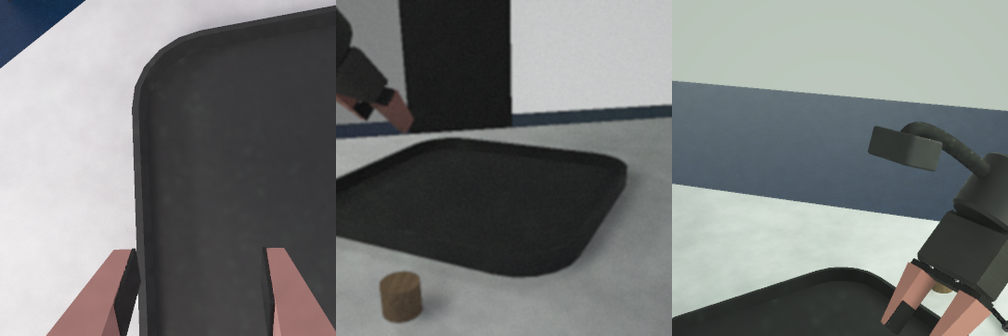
What's the range from the camera to the point at 148,319, in mm? Use a full sentence. -> From where the picture was taken, the point at 148,319 is about 200 millimeters away.
The point at 93,48 nearer to the lens than the point at 165,229? Reply YES or NO. -> NO.
From the camera's viewpoint, is the point at 118,62 closer in than the point at 289,112? Reply YES or NO. -> NO.
What depth would a depth sensor at the camera report for the point at 164,54, in mm? Use a full sentence. -> The camera sees the point at 164,54 at a depth of 247 millimeters.
Checking: how far is the point at 10,315 from my camera right now, in mm? Use a full sentence. -> The range from the camera to the point at 10,315 is 242 millimeters.
What's the spatial distance between the point at 164,54 and the point at 10,315, in mm? Use a full sentence. -> The actual distance between the point at 164,54 and the point at 10,315 is close to 194 millimeters.
how far apart the point at 93,48 and the point at 148,319
Use mm. Use a full sentence. -> The segment joining the point at 93,48 and the point at 148,319 has a length of 203 millimeters.
